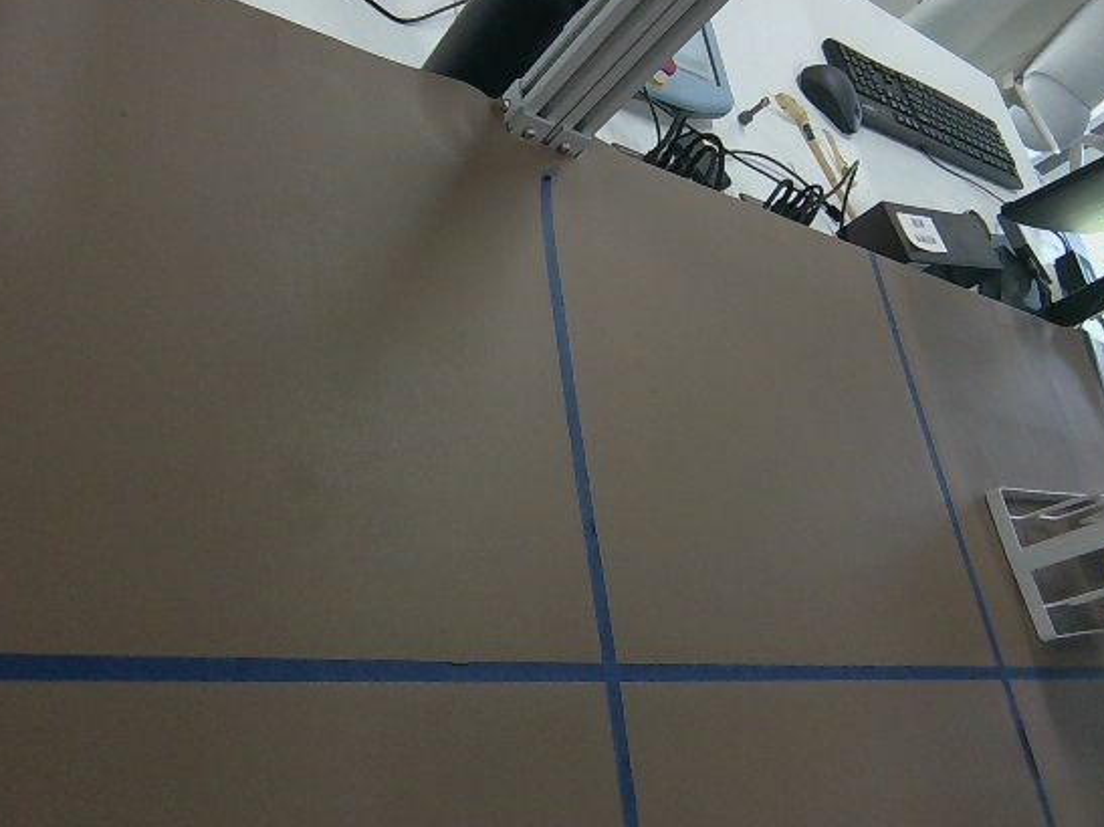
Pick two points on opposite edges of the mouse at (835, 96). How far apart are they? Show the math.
Actual size ≈ 10.2 cm
Edges: (806, 67), (861, 121)
Apparent size = sqrt((861 - 806)^2 + (121 - 67)^2) = 77 px
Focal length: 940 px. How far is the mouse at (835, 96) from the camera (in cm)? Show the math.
Depth = focal length * actual size / apparent size = 940 * 10.2 / 77 = 124.5 cm
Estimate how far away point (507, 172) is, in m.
0.65
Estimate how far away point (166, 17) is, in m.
0.54
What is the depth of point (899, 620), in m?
0.69
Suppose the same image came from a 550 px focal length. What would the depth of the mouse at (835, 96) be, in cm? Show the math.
Depth = focal length * actual size / apparent size = 550 * 10.2 / 77 = 72.9 cm
